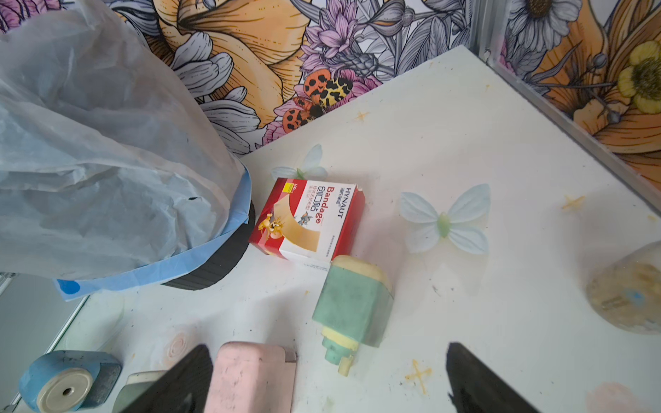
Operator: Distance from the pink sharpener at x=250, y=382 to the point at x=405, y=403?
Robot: They're about 14.4 cm apart.
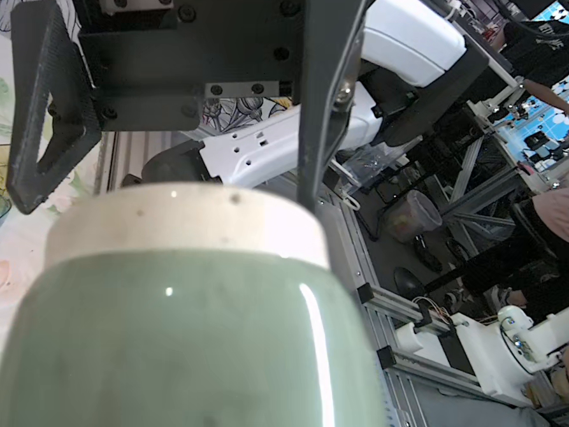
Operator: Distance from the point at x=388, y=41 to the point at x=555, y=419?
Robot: They're about 92.9 cm apart.
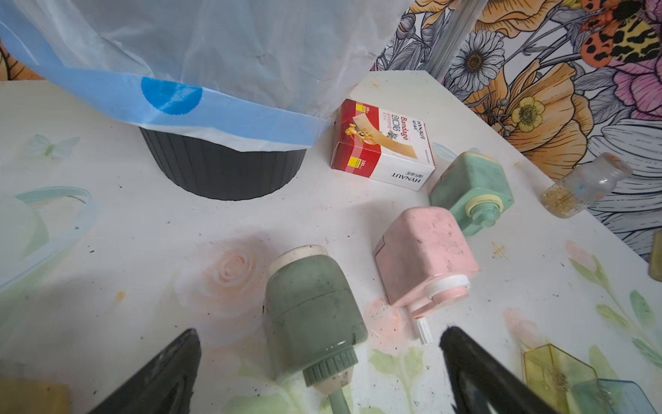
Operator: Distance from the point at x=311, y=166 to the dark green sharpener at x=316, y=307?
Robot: They're about 22.1 cm apart.
